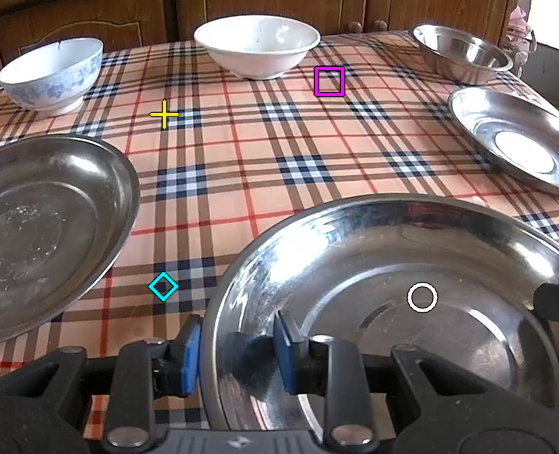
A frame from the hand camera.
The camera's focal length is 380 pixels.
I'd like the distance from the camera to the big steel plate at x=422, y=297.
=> 19.4 cm, roughly.
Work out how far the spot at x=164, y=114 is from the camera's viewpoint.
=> About 37.8 cm.
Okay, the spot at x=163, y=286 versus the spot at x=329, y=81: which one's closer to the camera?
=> The spot at x=163, y=286, by the look of it.
